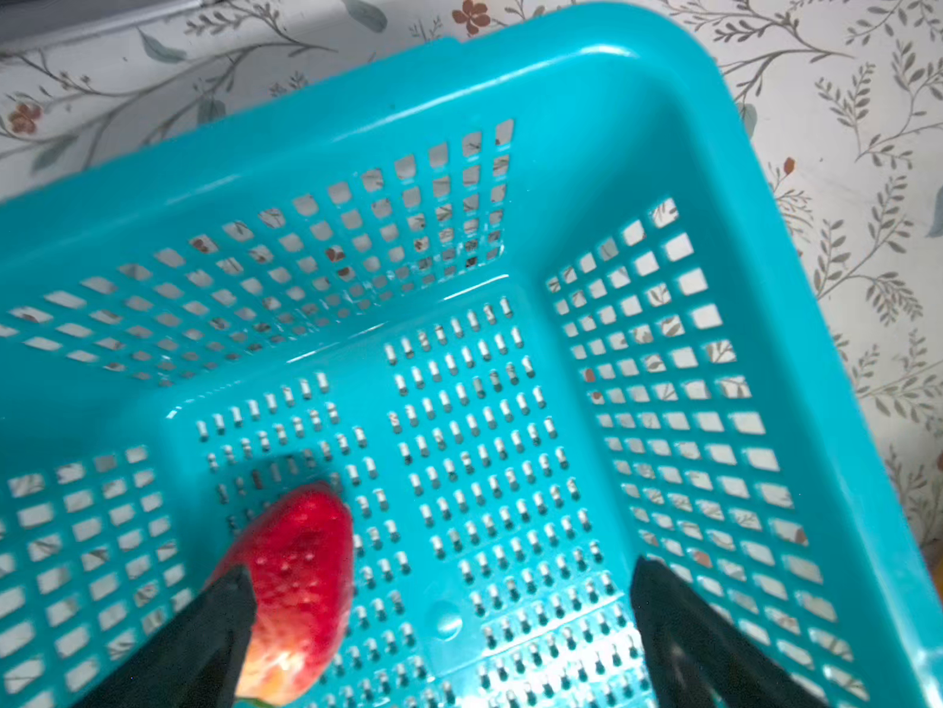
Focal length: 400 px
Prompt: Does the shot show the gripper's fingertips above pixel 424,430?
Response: no

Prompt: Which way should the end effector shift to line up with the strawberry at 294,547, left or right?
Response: left

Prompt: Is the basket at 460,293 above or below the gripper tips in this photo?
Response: above

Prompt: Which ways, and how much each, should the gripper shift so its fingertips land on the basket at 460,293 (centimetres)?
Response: right 1.1, up 2.4, forward 13.3

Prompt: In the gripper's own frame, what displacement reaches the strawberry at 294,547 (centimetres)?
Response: left 5.9, down 5.1, forward 5.2

